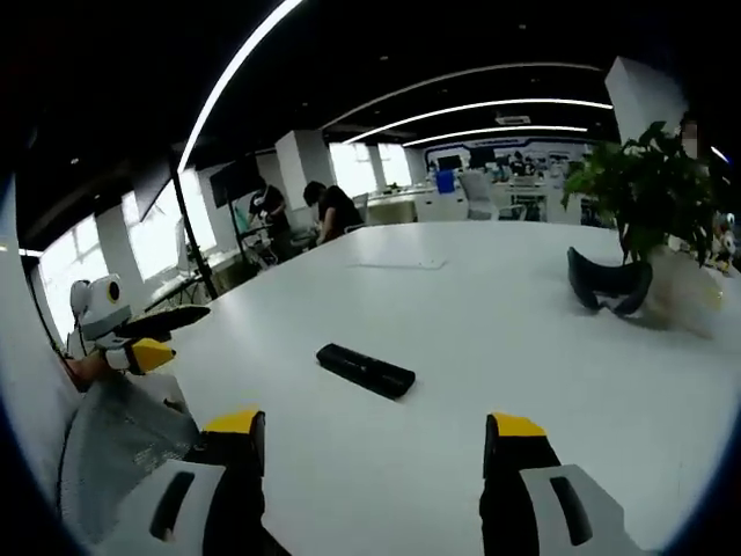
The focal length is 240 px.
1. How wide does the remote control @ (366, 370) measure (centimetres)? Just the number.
3.7
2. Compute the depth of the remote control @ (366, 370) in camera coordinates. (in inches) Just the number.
11.3
